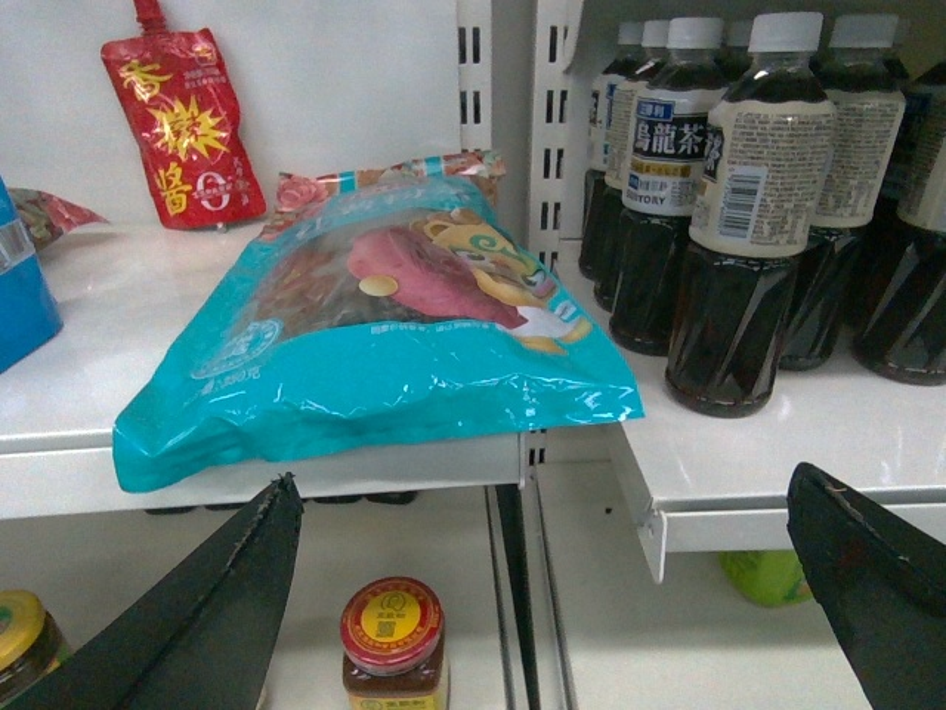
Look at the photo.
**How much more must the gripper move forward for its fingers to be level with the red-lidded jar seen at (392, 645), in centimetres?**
About 17.6 cm, forward only.

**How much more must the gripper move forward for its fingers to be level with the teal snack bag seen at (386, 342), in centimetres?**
About 15.2 cm, forward only.

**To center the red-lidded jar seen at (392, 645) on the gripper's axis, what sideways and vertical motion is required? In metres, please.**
The alignment correction needed for the red-lidded jar seen at (392, 645) in the gripper's own frame is 0.070 m to the left and 0.290 m down.

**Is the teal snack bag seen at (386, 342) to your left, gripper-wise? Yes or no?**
yes

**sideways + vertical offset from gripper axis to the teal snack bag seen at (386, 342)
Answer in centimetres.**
It's 5.0 cm to the left and 4.9 cm down.

